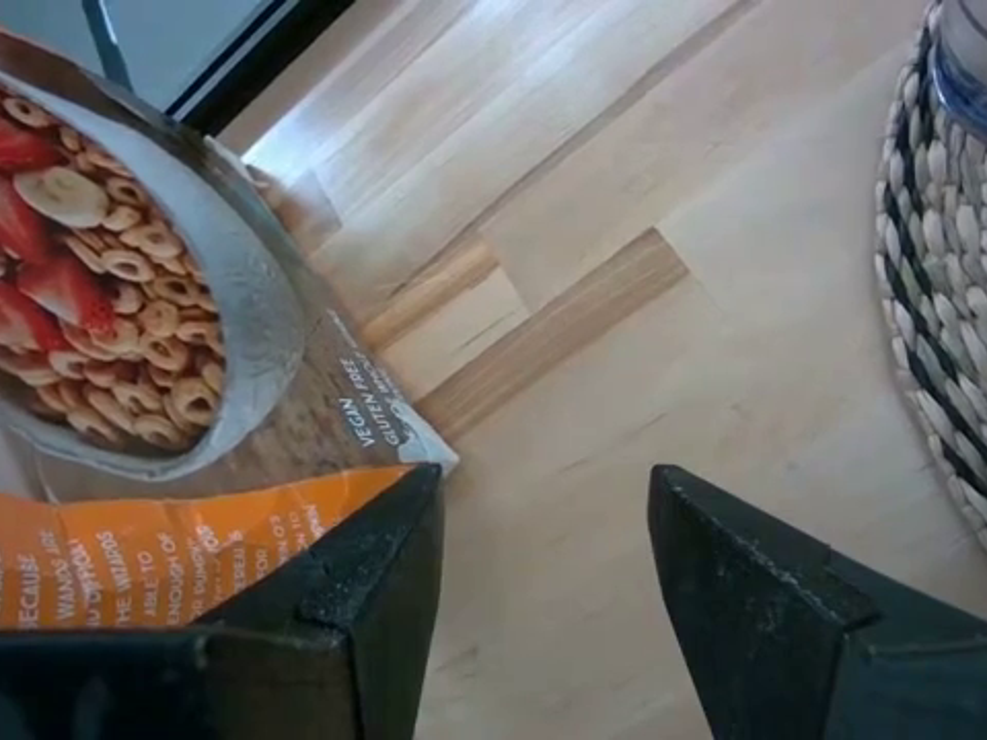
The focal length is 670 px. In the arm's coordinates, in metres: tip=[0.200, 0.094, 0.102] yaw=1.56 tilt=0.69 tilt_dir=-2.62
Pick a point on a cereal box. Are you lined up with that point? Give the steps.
Cereal box: pixel (50, 391)
Where the gripper would land if lowered vertically: (658, 512)
Gap right in the image ≈ -0.110 m
Gap up in the image ≈ 0.024 m
Image right, in the arm's axes = (cos(yaw), sin(yaw)) = (cos(1.56), sin(1.56)) = (0.011, 1.000)
Image up, in the arm's axes = (-sin(yaw), cos(yaw)) = (-1.000, 0.011)
Move = gap right × image right + gap up × image up = -0.110 × (0.011, 1.000) + 0.024 × (-1.000, 0.011) = (-0.025, -0.110) m
Target = tip + move = (0.200, 0.094) + (-0.025, -0.110) = (0.175, -0.016) m
Distance to move = √((-0.025)² + (-0.110)²) = 0.113 m
Lined up (within 0.02 m)? 0.113 ≥ 0.02, so no
